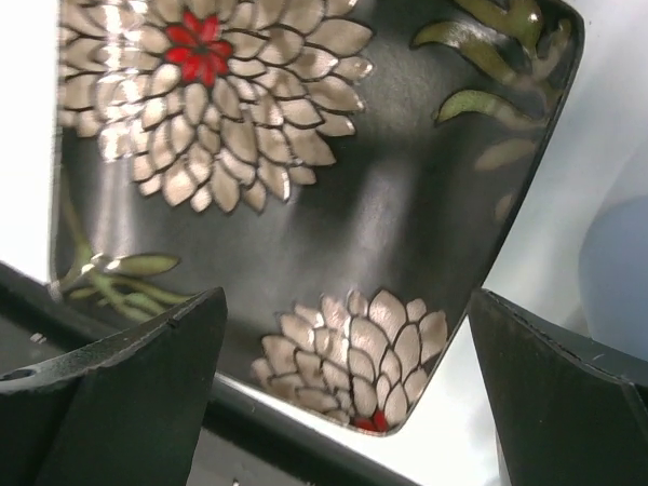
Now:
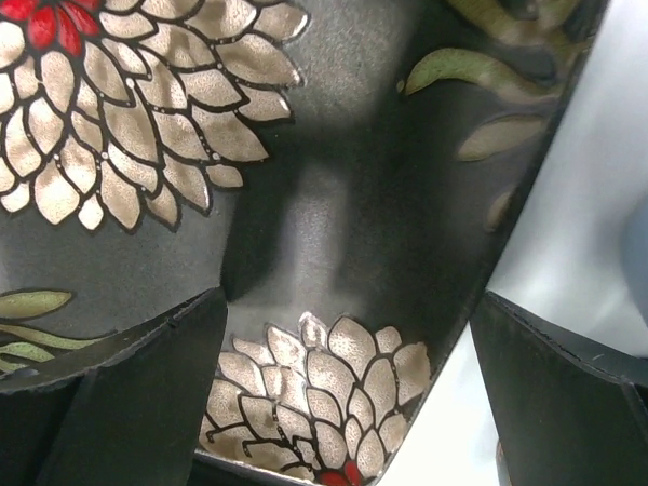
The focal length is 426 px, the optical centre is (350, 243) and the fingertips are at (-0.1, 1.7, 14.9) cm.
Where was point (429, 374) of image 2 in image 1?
[446, 336]
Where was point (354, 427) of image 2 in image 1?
[384, 382]
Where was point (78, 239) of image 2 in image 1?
[190, 217]
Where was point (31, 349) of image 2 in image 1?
[145, 299]
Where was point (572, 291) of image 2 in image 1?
[548, 288]
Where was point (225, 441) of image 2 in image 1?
[281, 385]
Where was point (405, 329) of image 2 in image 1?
[430, 300]
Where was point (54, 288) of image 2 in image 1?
[167, 254]
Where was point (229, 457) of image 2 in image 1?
[284, 397]
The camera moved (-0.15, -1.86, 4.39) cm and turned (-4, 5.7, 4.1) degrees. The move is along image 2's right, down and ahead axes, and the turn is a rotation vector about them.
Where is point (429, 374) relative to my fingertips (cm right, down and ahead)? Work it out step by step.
Same point in image 1: (446, 336)
Lens distortion: small
Corrected for the turn = (446, 336) rotated by (4, -5.7, -4.1) degrees = (407, 299)
Shift in y = 299 - 374 = -75 px
Pixels from centre = 299 - 243 = 56 px
Depth = (focal length * move down - pixels from centre * move ahead) / shift = (426 * (-1.86) - 56 * 4.39) / (-75) = (-792.36 - 245.84) / (-75) = -1038.2 / (-75) = 13.8 cm
Right of the camera = (x - centre x) * depth / focal length = (429 - 350) * 13.8 / 426 = 2.6 cm
Down from the camera = (y - centre y) * depth / focal length = (374 - 243) * 13.8 / 426 = 4.2 cm
From the fingertips = (right, down, depth) - fingertips = (2.6, 4.2, 13.8) - (-0.1, 1.7, 14.9) = (2.7, 2.5, -1.1) cm
Would closing now pinch that exact spot? maybe
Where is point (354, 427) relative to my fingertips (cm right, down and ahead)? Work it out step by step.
Same point in image 1: (384, 382)
Lens distortion: small
Corrected for the turn = (384, 382) rotated by (4, -5.7, -4.1) degrees = (350, 348)
Shift in y = 348 - 427 = -79 px
Pixels from centre = 348 - 243 = 105 px
Depth = (focal length * move down - pixels from centre * move ahead) / shift = (426 * (-1.86) - 105 * 4.39) / (-79) = (-792.36 - 460.95) / (-79) = -1253.31 / (-79) = 15.9 cm
Right of the camera = (x - centre x) * depth / focal length = (354 - 350) * 15.9 / 426 = 0.1 cm
Down from the camera = (y - centre y) * depth / focal length = (427 - 243) * 15.9 / 426 = 6.9 cm
From the fingertips = (right, down, depth) - fingertips = (0.1, 6.9, 15.9) - (-0.1, 1.7, 14.9) = (0.2, 5.2, 1.0) cm
Would closing now pinch that exact spot? no
